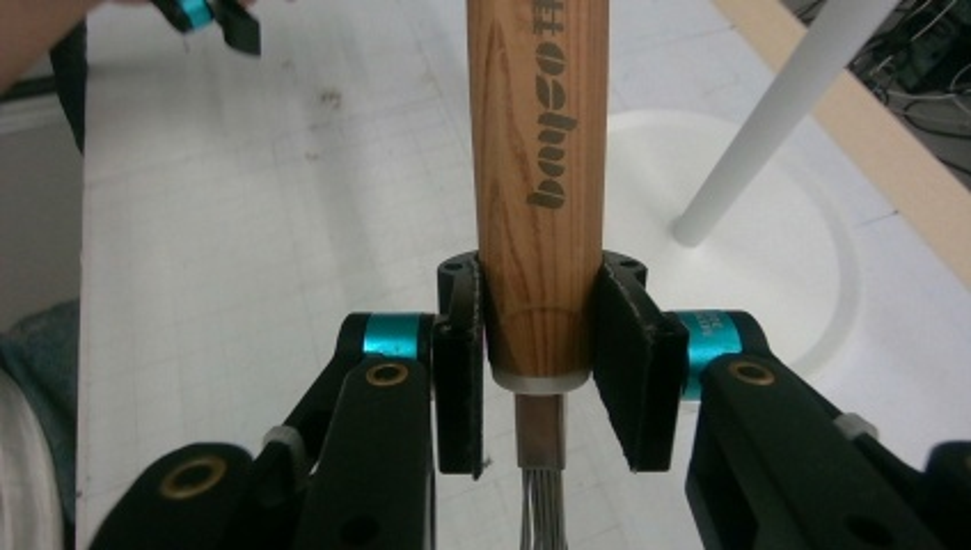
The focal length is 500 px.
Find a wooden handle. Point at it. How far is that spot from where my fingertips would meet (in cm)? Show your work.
Where the fingertips would meet: at (524, 303), depth: about 11.2 cm
Wooden handle: at (537, 40), depth: about 8.0 cm
Forward = object depth - fingertip depth = 8.0 - 11.2 = -3.2 cm
Right of the fingertips: about 0.0 cm
Down from the fingertips: about -4.4 cm
Straight-line distance = sqrt(forward^2 + right^2 + down^2) = sqrt((-3.2)^2 + 0.0^2 + (-4.4)^2) = 5.4 cm
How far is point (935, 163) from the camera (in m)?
0.355
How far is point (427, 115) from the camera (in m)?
0.359
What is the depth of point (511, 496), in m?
0.243
